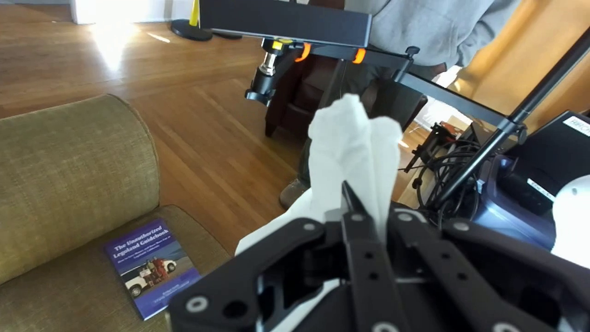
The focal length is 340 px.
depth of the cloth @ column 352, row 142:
159 mm
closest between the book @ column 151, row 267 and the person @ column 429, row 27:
the book
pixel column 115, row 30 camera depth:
2530 mm
